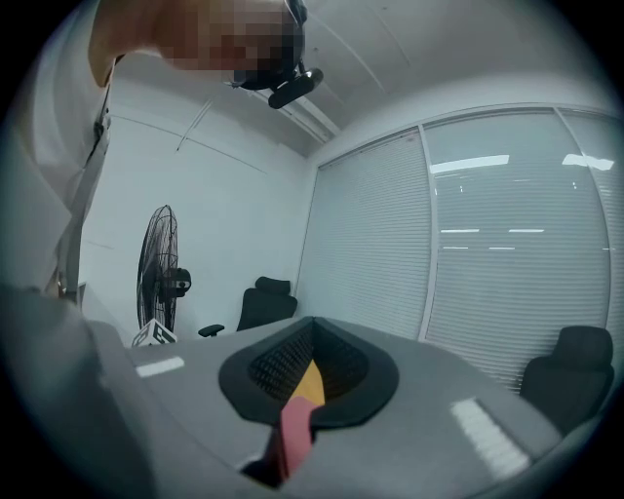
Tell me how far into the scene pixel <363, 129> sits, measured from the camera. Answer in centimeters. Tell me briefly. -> Pixel <363, 129> lies at roughly 116.3 centimeters from the camera.
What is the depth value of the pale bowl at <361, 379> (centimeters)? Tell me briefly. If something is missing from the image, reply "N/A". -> N/A
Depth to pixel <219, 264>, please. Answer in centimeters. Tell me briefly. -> Pixel <219, 264> appears at a camera distance of 121.4 centimeters.
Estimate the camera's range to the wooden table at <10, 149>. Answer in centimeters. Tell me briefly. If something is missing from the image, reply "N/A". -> N/A
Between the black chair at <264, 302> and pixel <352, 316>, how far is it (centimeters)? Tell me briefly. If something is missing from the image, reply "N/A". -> The Euclidean distance from pixel <352, 316> to the black chair at <264, 302> measures 82.2 centimeters.
